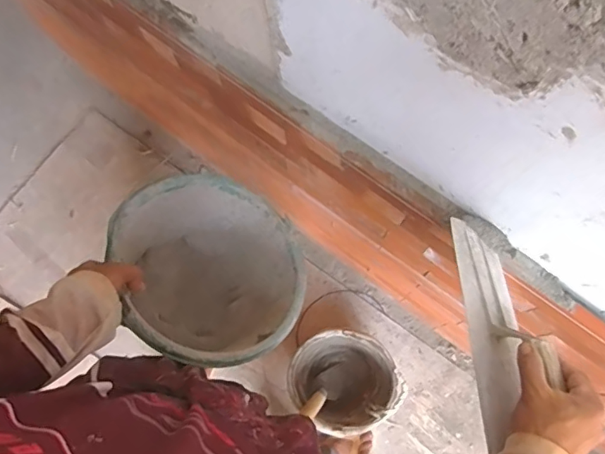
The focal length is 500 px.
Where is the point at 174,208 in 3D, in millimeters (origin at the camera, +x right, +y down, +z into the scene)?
(-187, -26, 745)

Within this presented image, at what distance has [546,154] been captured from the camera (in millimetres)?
468

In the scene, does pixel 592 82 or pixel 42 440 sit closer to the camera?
pixel 42 440

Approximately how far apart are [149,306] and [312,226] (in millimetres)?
659

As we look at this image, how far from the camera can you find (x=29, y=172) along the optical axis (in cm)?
154.6

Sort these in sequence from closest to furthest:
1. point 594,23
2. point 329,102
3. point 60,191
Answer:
point 594,23 < point 329,102 < point 60,191

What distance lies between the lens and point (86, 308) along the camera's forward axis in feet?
1.701

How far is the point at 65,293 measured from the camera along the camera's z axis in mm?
514

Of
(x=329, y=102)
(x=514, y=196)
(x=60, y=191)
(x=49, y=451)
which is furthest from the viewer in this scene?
(x=60, y=191)

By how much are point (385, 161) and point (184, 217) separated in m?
0.311

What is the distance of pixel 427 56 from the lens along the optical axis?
1.531ft

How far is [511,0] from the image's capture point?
35.7 cm

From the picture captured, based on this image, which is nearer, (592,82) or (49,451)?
(49,451)

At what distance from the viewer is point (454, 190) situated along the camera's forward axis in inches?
25.74

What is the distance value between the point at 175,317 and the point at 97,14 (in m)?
0.592

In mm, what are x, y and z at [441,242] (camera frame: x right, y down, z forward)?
(221, 25, 786)

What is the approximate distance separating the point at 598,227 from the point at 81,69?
5.160ft

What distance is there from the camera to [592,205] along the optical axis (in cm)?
48.2

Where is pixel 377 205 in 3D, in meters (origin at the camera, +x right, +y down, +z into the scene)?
(0.123, -0.034, 0.816)

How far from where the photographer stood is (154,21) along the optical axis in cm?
81.3

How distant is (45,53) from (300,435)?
1.524m

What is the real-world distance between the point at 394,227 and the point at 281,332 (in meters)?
0.295

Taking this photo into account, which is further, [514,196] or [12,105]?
[12,105]
